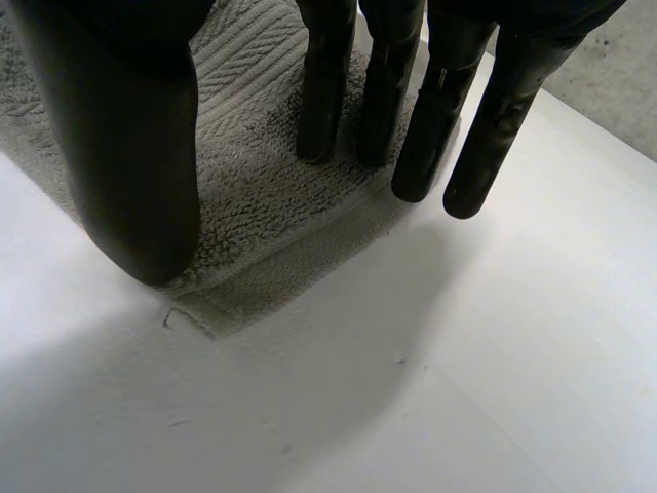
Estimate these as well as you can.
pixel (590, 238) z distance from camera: 0.219 m
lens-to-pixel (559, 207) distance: 0.232 m
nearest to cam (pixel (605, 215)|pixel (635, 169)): pixel (605, 215)
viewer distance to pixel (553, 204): 0.233 m
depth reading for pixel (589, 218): 0.241 m
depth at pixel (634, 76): 0.486 m
